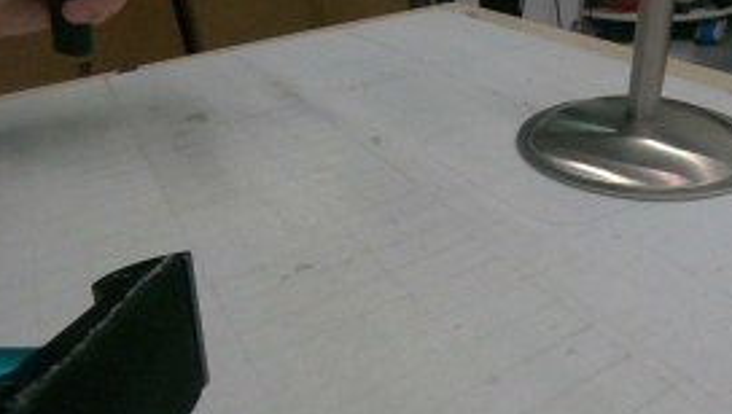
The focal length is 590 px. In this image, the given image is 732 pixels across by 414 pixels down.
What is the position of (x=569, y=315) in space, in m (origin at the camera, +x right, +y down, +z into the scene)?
(0.082, 0.044, 0.227)

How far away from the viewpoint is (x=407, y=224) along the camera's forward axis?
0.991ft

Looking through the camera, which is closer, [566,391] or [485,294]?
[566,391]

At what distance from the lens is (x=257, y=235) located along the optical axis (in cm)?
30.8

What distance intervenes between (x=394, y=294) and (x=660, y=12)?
0.704 feet

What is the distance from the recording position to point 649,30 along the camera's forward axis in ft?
1.041

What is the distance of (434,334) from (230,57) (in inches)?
18.24

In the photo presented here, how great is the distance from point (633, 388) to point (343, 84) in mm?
375

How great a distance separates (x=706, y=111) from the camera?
1.184 ft

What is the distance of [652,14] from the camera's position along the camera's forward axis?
1.028 feet

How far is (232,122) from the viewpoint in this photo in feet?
1.500

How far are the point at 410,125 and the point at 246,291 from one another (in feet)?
0.645

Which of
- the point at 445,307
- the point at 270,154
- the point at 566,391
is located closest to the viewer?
the point at 566,391

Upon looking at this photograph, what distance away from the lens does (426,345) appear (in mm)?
223

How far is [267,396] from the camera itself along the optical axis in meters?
0.209

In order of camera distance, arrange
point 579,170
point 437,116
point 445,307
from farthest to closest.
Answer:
point 437,116 > point 579,170 > point 445,307

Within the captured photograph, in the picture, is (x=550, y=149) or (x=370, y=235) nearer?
(x=370, y=235)

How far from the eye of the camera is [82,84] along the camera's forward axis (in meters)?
0.581

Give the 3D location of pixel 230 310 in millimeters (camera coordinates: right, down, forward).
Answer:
(-58, 45, 255)

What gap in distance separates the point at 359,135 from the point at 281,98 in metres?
0.111

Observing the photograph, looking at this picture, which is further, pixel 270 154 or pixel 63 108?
pixel 63 108

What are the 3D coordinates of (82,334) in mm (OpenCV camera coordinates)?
(-31, 14, 67)

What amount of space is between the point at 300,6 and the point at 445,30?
980 millimetres
